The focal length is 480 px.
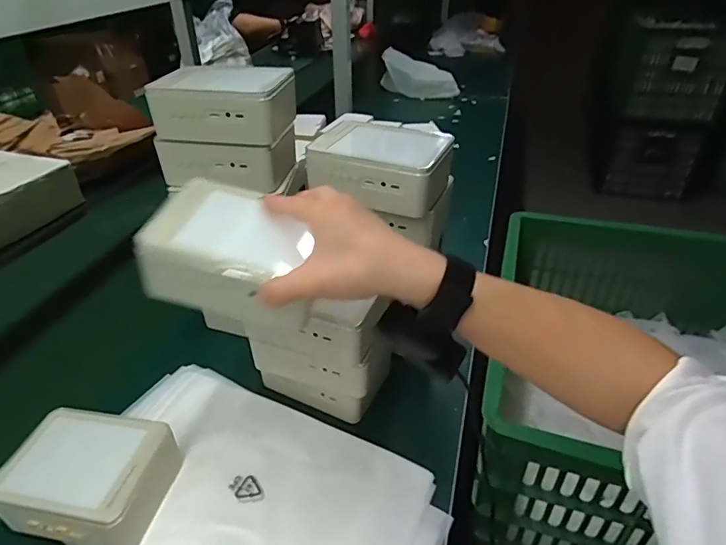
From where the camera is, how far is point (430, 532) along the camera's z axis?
46.2 cm

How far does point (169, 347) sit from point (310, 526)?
1.018 feet

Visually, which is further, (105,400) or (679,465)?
(105,400)

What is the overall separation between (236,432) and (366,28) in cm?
232.9

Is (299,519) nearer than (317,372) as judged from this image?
Yes

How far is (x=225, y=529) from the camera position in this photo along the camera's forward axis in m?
0.445

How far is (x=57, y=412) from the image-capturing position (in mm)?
493

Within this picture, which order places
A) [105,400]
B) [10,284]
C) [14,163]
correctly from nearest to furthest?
[105,400], [10,284], [14,163]

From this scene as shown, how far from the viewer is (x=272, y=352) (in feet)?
1.738

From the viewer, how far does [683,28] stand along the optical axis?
2.196m

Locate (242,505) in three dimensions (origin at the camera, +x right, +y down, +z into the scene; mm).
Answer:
(-117, 226, 466)

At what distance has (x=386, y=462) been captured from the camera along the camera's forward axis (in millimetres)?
511

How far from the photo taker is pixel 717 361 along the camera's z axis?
30.52 inches

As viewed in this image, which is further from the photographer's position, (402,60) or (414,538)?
(402,60)

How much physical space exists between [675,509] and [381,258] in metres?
0.211

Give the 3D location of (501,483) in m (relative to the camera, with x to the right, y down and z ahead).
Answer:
(0.148, 0.227, 0.528)

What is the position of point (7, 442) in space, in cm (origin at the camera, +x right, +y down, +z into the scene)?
(-39.3, 18.8, 52.0)

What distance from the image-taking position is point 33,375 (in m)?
0.549

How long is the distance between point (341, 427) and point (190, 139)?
14.27 inches

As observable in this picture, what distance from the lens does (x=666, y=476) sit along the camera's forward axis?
10.28 inches

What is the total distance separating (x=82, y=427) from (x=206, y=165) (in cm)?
29.9

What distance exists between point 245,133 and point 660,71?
242.2 cm

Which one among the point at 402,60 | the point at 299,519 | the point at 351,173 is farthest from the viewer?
the point at 402,60
